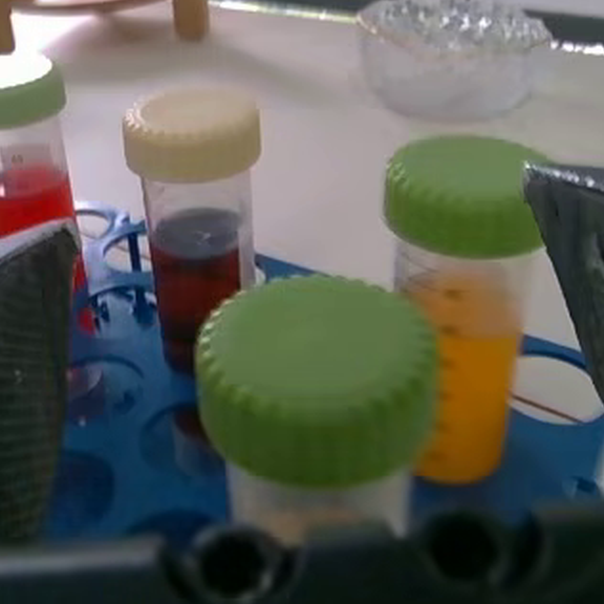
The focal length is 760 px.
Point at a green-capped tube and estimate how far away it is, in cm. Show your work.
Pixel: (316, 394)
Opposite edges: (202, 417), (432, 396)
Size in pixels = √((432 - 202)² + (417 - 396)²) = 231 px
Real size ≈ 3.3 cm
Depth = focal length × real size / size in pixels = 760 × 3.3 / 231 = 10.9 cm
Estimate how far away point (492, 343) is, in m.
0.16
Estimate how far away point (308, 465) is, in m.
0.10
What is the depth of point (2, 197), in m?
0.23
